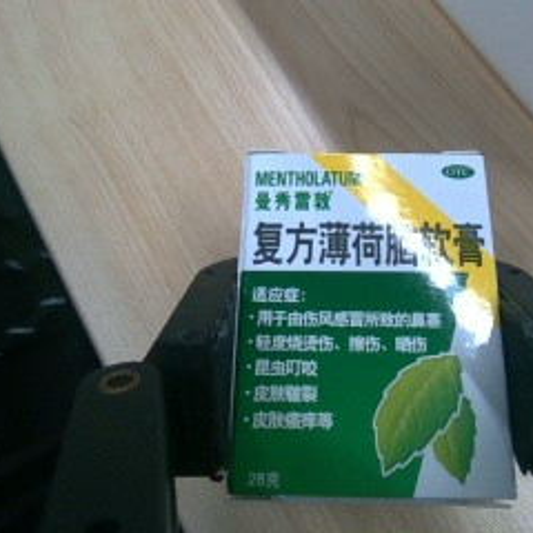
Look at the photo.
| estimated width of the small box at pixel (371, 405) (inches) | 1.7 |
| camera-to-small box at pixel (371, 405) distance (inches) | 3.0 |
